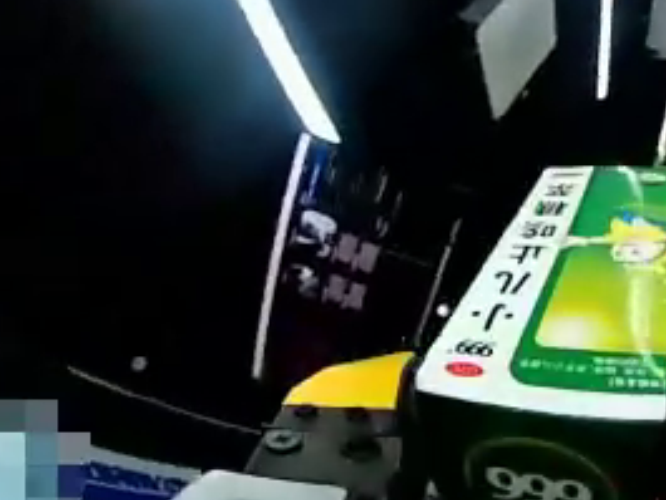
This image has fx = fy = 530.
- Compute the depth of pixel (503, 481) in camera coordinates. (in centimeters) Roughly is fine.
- 11cm.
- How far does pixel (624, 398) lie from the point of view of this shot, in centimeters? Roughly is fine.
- 9cm.
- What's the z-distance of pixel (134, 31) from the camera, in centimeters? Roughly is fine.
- 193cm.
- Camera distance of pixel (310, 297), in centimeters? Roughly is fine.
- 110cm.
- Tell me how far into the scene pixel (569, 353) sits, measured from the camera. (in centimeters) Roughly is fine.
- 10cm.
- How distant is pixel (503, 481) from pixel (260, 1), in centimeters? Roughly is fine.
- 199cm.
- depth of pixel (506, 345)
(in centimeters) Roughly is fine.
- 11cm.
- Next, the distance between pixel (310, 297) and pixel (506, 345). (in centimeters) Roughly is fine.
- 100cm.
